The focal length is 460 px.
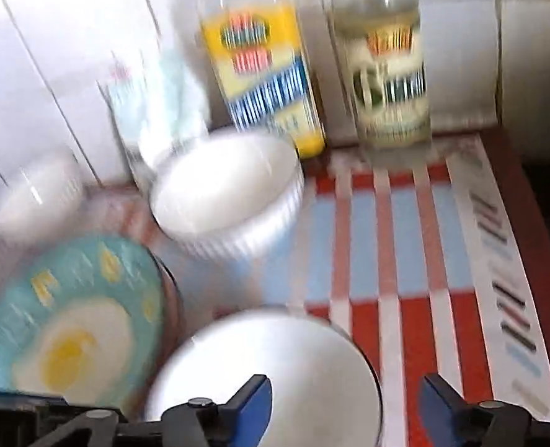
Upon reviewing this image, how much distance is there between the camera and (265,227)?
0.320 m

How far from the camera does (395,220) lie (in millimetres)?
330

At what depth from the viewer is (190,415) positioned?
3.54 inches

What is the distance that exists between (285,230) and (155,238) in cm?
11.1

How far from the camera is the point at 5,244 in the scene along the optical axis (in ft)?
1.456

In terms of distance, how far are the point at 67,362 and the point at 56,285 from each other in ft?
0.240

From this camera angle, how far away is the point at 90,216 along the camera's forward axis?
1.419 ft

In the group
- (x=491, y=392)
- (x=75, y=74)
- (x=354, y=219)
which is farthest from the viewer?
(x=75, y=74)

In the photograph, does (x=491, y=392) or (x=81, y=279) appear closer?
(x=491, y=392)

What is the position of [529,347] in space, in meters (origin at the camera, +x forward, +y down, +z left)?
(0.222, 0.067, -0.140)

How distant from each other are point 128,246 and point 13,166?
1.162ft

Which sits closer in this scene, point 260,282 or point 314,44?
point 260,282

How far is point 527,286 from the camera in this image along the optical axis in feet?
0.830

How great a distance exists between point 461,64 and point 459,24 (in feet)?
0.128

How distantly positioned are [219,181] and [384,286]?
0.160 m

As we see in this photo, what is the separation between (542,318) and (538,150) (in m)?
0.246

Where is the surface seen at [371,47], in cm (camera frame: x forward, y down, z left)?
(32.3, -13.3, -6.8)

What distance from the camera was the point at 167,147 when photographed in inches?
16.79

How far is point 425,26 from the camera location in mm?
367

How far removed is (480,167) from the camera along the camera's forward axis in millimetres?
359

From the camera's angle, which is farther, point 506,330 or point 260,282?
point 260,282

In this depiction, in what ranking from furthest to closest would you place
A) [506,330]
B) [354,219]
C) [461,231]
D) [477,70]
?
[477,70] → [354,219] → [461,231] → [506,330]

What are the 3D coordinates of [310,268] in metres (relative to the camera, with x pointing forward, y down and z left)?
(0.310, 0.030, -0.024)
